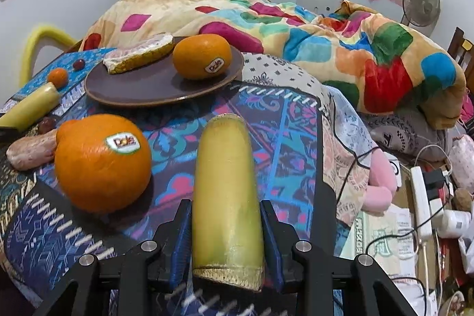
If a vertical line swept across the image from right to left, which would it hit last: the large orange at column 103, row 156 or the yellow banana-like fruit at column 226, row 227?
The large orange.
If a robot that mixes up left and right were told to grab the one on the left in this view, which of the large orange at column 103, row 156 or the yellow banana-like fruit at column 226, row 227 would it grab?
The yellow banana-like fruit.
